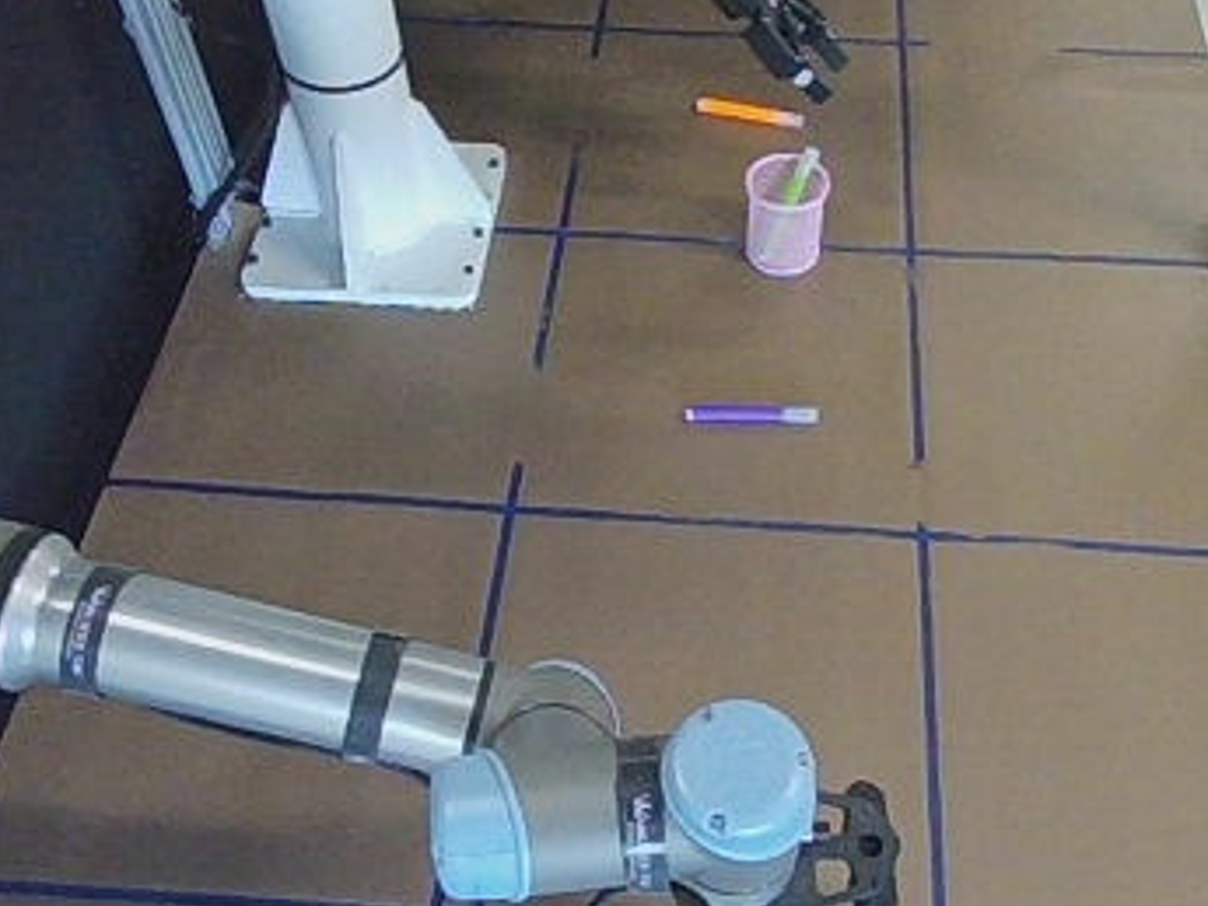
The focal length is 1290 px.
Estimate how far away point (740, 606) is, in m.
1.190
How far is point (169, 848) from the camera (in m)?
1.056
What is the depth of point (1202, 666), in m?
1.156
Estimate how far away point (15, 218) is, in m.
1.230
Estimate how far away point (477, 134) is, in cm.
157.9
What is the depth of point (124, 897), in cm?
103.4
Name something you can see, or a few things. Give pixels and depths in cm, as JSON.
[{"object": "purple highlighter pen", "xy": [695, 414], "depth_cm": 131.9}]
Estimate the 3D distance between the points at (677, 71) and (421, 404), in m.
0.622
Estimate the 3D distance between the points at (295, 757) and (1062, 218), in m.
1.034
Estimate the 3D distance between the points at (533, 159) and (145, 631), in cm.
98.5
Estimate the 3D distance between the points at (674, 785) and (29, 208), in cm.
99.5
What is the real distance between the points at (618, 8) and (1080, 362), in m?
0.817
